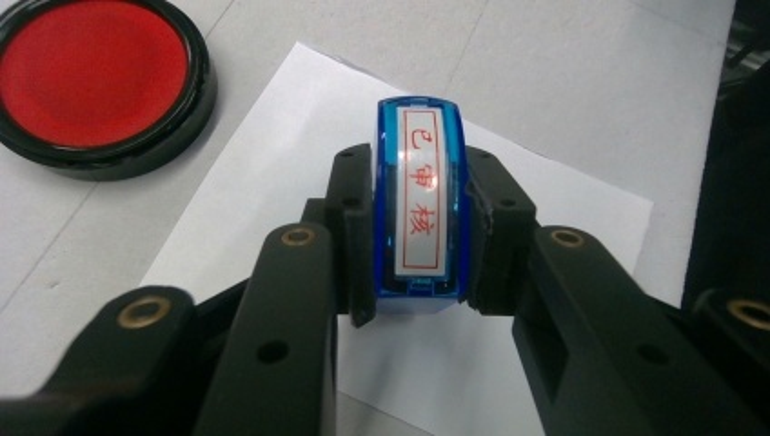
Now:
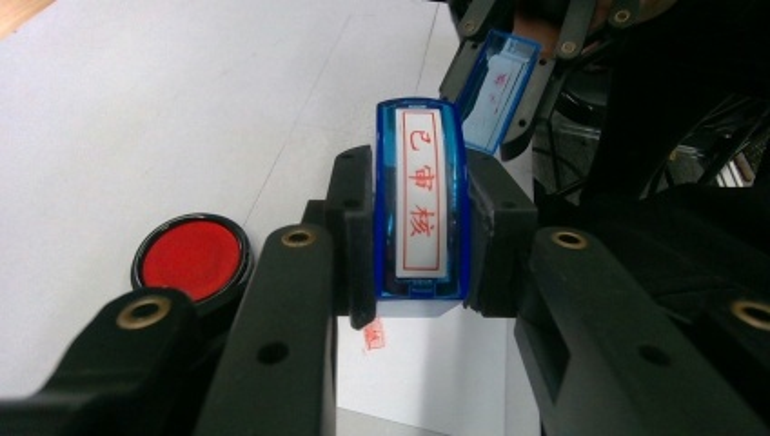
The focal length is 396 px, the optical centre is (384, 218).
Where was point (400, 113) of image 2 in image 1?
moved
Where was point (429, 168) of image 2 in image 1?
moved
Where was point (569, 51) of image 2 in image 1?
out of view
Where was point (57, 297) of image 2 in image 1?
out of view
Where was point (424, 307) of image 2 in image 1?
moved
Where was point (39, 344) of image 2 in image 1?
out of view
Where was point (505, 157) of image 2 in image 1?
moved
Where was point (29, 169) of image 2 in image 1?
out of view
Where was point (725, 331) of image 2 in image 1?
on the gripper
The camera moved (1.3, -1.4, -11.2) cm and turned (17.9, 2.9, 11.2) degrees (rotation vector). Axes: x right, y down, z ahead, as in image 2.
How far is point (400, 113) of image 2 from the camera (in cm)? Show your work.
In image 1: it moved, so can't triangulate
Depth by eye ~ 10.8 cm
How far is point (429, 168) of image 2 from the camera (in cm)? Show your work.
In image 1: it moved, so can't triangulate
Depth by eye ~ 10.3 cm
